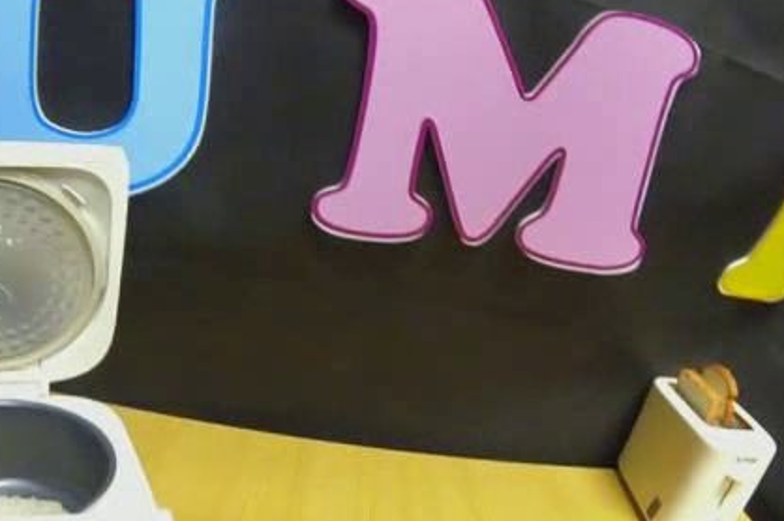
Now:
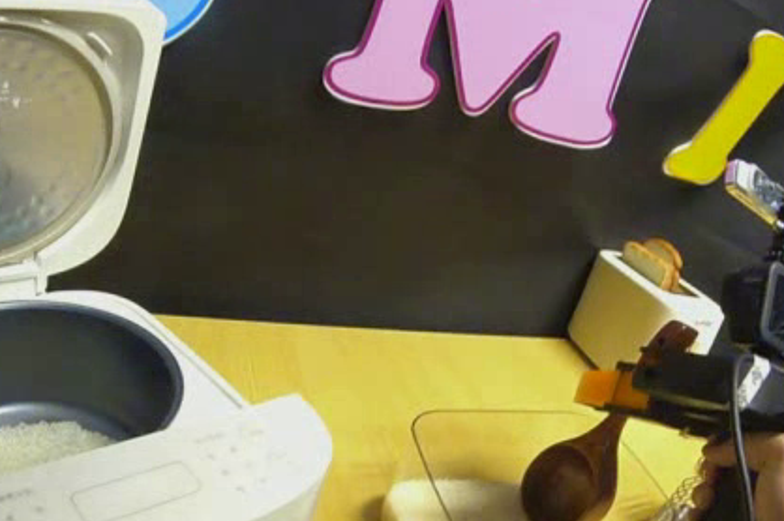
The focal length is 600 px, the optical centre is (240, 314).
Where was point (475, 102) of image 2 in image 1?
[475, 231]
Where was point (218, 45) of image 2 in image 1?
[209, 181]
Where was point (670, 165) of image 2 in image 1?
[727, 283]
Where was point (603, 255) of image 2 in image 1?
[657, 382]
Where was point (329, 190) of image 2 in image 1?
[334, 316]
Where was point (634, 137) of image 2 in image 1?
[677, 255]
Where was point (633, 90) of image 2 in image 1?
[663, 203]
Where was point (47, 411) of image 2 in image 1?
[33, 488]
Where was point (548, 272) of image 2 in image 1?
[597, 399]
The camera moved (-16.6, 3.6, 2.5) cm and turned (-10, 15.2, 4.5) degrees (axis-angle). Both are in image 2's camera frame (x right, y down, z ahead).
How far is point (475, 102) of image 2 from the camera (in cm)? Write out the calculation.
In image 1: (475, 231)
Lens distortion: too large to triangulate
Depth by eye ≈ 53.7 cm
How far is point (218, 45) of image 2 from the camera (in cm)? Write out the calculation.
In image 1: (209, 181)
Lens distortion: too large to triangulate
Depth by eye ≈ 48.3 cm
